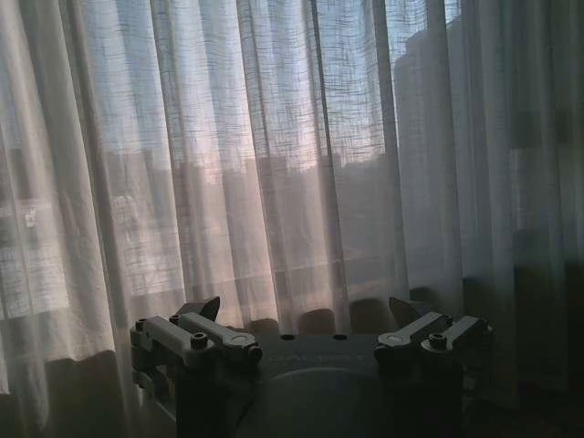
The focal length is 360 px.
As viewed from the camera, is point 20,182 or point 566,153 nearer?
point 20,182

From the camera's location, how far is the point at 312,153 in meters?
0.879

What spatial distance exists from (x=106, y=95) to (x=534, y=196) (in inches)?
46.59

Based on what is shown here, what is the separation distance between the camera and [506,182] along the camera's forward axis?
1.009 metres

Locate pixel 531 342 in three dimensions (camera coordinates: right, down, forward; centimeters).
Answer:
(75.2, 37.7, 109.1)

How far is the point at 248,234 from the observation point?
88.7 cm

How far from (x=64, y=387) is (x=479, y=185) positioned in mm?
1190

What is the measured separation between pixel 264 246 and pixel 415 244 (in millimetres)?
408

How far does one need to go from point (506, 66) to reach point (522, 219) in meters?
0.445

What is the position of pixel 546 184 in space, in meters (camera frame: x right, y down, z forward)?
(0.758, -0.107, 1.038)

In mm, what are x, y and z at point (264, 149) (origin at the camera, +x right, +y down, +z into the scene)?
(-57, -170, 844)

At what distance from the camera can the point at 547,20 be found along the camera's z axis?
1.000 m

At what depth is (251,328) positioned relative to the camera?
0.915 metres

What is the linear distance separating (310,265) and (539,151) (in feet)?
2.484

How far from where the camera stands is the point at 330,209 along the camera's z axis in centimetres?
87.6

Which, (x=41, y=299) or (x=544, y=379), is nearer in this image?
(x=41, y=299)

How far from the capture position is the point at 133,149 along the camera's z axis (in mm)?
814

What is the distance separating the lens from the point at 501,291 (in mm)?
1020

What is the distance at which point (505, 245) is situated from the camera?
1017 millimetres

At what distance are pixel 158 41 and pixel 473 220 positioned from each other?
944mm
